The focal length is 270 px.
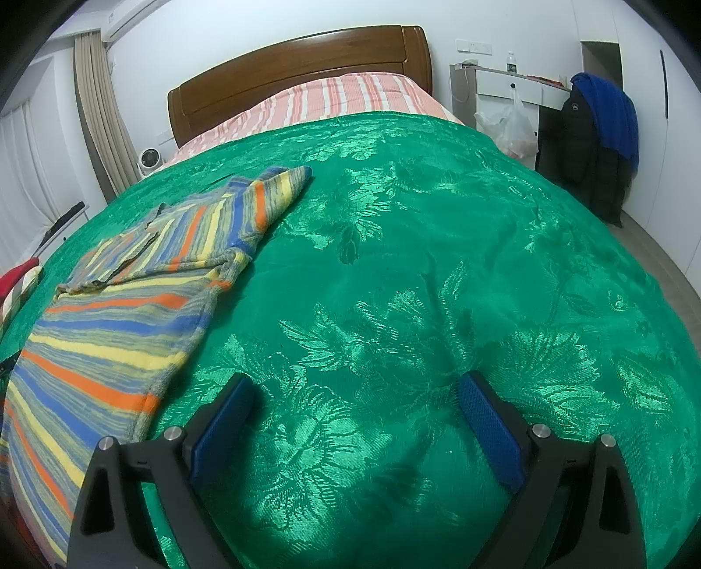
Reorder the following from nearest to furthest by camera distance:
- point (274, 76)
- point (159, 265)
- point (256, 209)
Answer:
point (159, 265), point (256, 209), point (274, 76)

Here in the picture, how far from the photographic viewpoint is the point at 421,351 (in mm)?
107

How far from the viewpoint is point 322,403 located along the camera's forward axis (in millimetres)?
98

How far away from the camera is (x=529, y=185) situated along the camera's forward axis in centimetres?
20.7

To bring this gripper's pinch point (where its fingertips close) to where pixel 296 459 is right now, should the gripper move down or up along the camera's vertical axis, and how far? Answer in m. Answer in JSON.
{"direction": "down", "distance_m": 0.020}

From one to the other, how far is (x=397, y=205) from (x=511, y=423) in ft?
0.57

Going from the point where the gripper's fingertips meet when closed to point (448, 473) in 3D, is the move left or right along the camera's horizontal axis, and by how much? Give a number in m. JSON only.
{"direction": "right", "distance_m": 0.030}

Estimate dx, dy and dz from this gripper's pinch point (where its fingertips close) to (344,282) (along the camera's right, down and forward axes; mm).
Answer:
(-6, -46, 16)

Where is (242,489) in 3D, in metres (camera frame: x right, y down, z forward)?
(-0.039, 0.068, 0.074)

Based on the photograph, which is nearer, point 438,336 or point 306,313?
point 438,336

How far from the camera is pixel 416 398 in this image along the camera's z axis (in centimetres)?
9.4

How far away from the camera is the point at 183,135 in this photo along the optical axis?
1.46 metres

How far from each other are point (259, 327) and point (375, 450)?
8.2 cm

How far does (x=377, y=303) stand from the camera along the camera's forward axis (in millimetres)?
130

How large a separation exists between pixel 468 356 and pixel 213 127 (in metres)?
2.06

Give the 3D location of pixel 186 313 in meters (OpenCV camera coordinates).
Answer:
(-0.096, 0.008, 0.135)

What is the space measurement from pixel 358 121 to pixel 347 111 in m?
0.54

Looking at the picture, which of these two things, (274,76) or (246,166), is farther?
(274,76)

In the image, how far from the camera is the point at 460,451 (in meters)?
0.08

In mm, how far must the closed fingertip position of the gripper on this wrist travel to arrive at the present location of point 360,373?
26

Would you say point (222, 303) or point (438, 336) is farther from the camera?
point (222, 303)

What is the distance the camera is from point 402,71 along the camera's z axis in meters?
1.18

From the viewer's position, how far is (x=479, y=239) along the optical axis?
15.3 centimetres

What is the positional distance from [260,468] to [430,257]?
0.13 m

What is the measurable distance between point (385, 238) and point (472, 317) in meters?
0.08

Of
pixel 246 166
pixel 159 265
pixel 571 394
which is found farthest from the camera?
pixel 246 166

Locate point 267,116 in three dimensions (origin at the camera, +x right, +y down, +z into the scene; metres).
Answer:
(-0.453, -0.985, 1.152)
